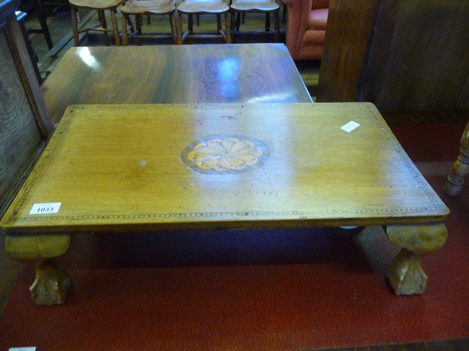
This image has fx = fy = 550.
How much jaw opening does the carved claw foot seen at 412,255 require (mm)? 73 mm
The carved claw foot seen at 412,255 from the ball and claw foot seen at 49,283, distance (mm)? 558 mm
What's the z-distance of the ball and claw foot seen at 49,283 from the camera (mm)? 851 mm
